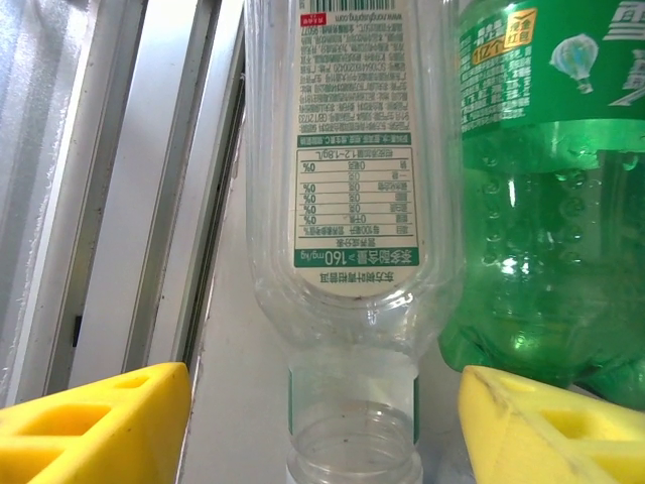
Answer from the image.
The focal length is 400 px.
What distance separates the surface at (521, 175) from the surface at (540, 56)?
Best guess: 1.1 in.
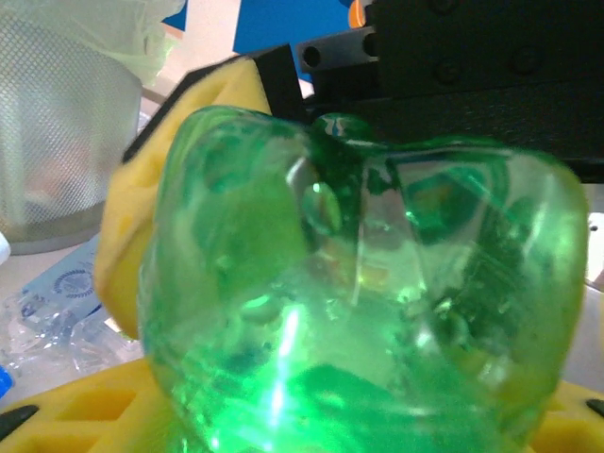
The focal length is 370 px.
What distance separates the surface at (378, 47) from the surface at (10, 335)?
Best guess: 11.8 in.
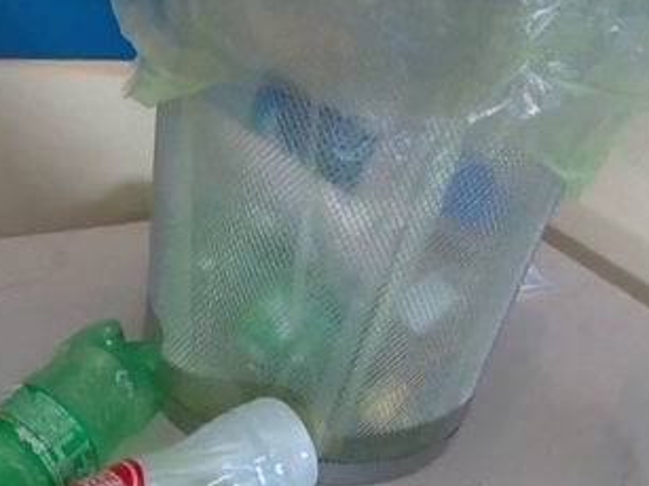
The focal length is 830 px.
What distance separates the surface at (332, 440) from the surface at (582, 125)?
Best guess: 7.8 in.
